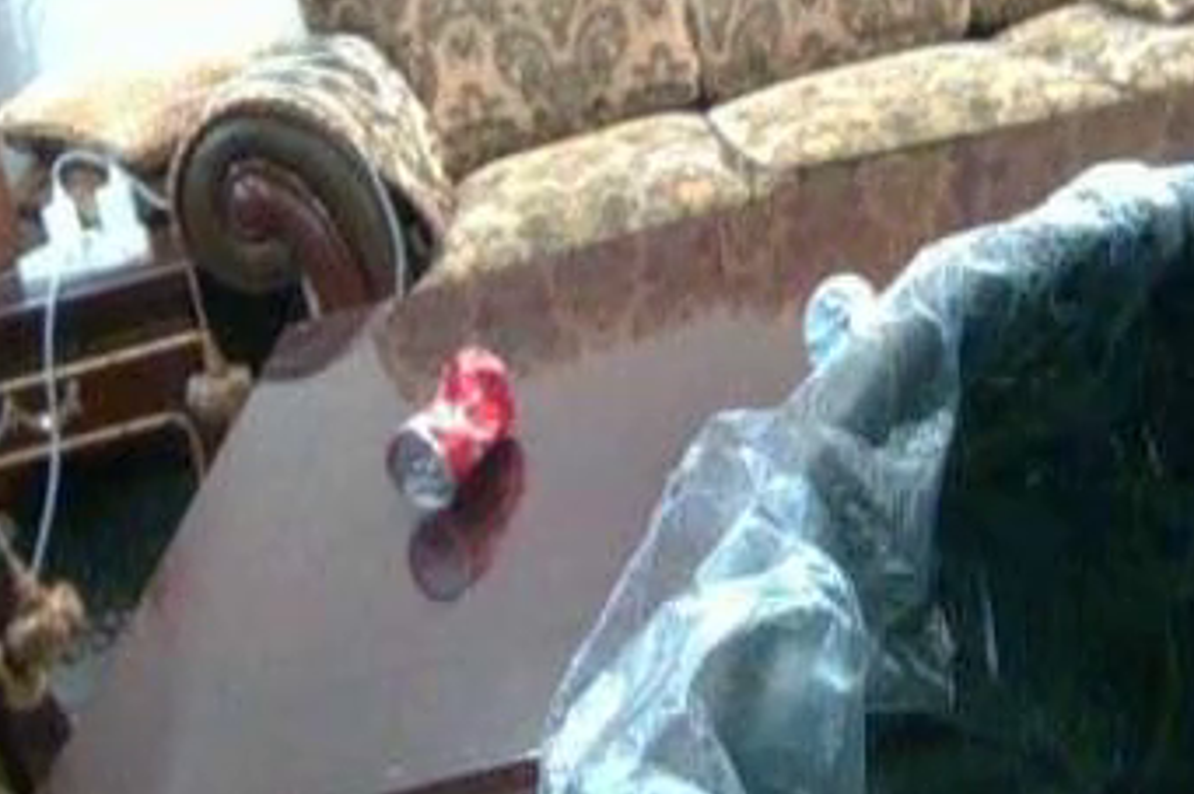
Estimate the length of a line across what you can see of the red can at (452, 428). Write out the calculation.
True span: about 12.4 cm
Endpoints: (400, 487), (507, 367)
Span in the image = sqrt((507 - 400)^2 + (487 - 367)^2) = 161 px
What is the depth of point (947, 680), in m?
0.206
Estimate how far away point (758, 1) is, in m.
2.115
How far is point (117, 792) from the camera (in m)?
0.617
